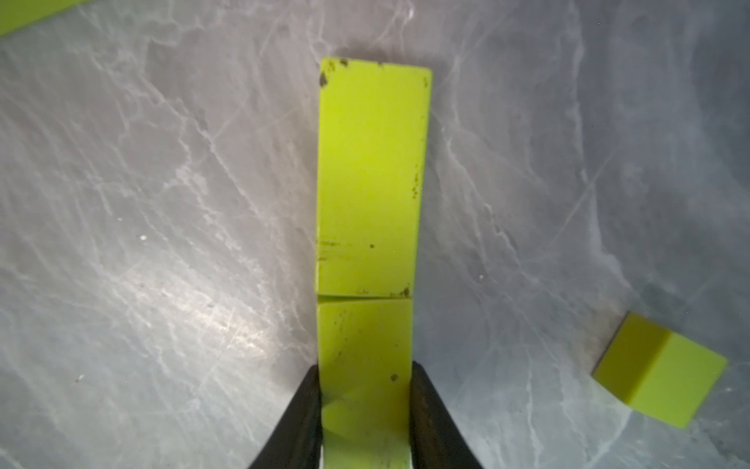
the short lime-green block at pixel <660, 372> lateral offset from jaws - Right by 106 mm
